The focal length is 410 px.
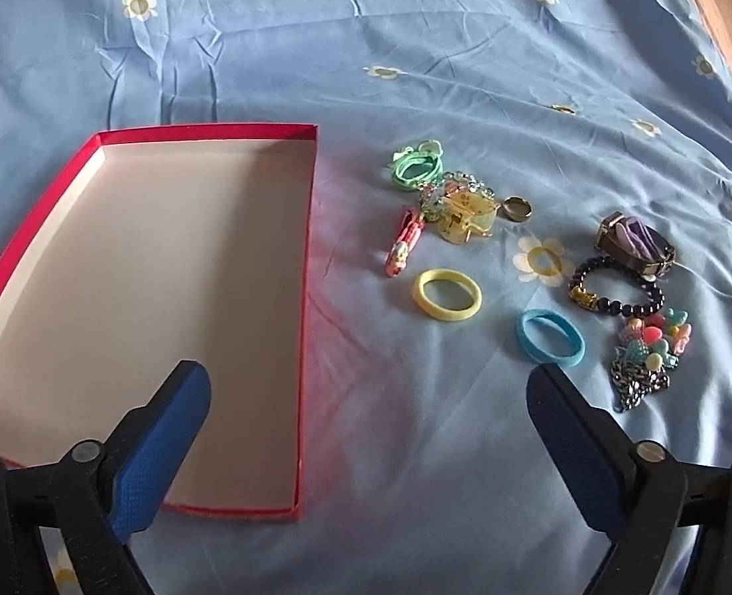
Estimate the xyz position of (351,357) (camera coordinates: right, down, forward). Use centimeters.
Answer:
(-0.7, 3.0, 20.4)

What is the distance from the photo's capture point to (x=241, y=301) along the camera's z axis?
0.738ft

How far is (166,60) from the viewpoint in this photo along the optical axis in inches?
15.52

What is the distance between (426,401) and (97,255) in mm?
232

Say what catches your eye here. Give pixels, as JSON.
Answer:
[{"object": "empty red box", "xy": [297, 281]}]

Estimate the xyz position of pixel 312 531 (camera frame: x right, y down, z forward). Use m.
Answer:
(-0.022, 0.098, 0.149)

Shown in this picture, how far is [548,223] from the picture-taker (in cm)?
27.3

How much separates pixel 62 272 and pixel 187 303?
0.352 feet

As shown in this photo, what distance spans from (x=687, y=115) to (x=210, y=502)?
2.443 feet

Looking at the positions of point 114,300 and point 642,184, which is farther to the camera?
point 642,184

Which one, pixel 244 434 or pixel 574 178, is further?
pixel 574 178

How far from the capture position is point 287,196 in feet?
0.94

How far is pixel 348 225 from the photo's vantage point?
27.2 cm

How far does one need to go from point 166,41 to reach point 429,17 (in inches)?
13.74

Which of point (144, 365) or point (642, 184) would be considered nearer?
point (144, 365)

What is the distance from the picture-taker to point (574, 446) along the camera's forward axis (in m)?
0.08

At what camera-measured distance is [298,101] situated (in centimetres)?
36.0

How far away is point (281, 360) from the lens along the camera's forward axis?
0.662 feet
